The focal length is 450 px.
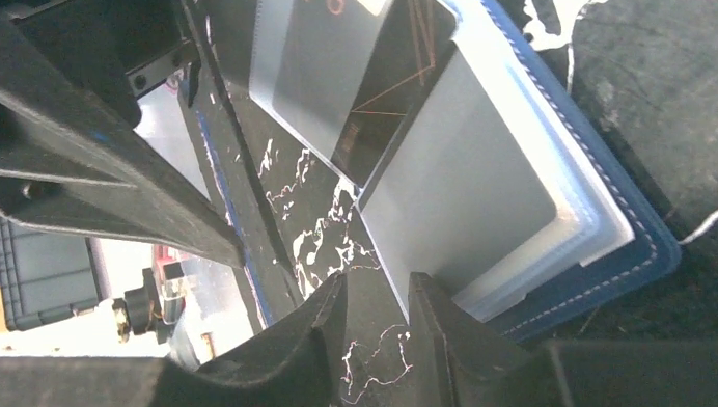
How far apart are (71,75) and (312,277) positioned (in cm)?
16.0

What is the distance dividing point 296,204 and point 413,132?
5.70 inches

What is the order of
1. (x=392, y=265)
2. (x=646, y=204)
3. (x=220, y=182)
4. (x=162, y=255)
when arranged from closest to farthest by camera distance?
1. (x=646, y=204)
2. (x=392, y=265)
3. (x=220, y=182)
4. (x=162, y=255)

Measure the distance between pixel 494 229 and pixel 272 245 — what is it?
0.819 ft

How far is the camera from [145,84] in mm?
189

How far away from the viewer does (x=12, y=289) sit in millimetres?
2014

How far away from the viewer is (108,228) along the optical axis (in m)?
0.148

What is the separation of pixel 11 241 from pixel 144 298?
153.0 cm

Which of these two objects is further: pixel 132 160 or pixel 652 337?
pixel 132 160

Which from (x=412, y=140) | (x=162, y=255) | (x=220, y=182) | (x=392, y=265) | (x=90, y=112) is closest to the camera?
(x=90, y=112)

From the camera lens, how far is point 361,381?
9.34 inches

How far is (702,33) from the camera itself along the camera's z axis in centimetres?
8.1

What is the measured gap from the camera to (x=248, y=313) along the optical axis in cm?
42.3

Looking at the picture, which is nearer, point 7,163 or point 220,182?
point 7,163

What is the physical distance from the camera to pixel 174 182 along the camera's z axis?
127 millimetres

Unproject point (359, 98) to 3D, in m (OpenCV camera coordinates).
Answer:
(0.000, -0.037, 0.159)

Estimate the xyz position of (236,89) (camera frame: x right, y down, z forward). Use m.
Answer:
(-0.090, -0.083, 0.340)

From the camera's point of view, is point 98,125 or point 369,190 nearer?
point 98,125

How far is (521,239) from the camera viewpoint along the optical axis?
4.25 inches

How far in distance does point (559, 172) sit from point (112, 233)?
13.4 cm

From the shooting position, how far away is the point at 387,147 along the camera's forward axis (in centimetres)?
15.5

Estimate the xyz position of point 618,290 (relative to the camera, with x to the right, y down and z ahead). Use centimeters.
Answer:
(5.7, 1.9, 9.4)

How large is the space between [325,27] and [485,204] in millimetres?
82
